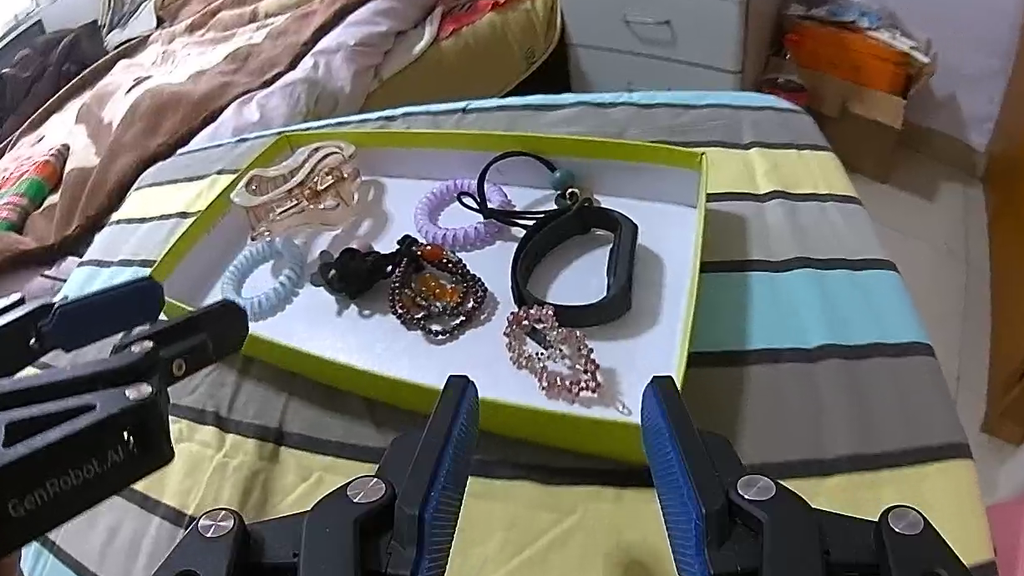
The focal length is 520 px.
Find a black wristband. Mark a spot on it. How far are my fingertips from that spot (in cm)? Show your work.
Where the fingertips would meet: at (560, 404), depth: about 12.9 cm
Black wristband: at (585, 216), depth: about 24.0 cm
Ahead = object depth - fingertip depth = 24.0 - 12.9 = 11.1 cm
Right of the fingertips: about 1.2 cm
Down from the fingertips: about -5.8 cm
Distance = sqrt(ahead^2 + right^2 + down^2) = sqrt(11.1^2 + 1.2^2 + (-5.8)^2) = 12.6 cm
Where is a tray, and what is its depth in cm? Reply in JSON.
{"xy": [352, 348], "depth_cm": 21.5}
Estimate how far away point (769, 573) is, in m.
0.058
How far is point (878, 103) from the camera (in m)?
0.892
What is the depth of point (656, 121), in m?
0.327
